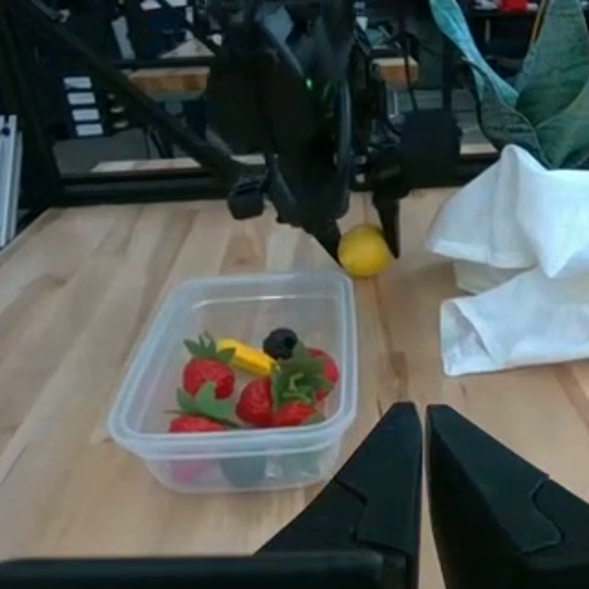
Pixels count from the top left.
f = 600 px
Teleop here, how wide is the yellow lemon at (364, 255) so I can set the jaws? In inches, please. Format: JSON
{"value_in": 1.6}
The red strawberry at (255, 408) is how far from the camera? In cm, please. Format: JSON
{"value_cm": 32.2}
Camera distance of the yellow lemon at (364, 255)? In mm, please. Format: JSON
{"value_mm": 499}
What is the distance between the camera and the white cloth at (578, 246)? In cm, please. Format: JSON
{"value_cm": 39.5}
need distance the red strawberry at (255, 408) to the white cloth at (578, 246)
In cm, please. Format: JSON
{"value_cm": 23.3}
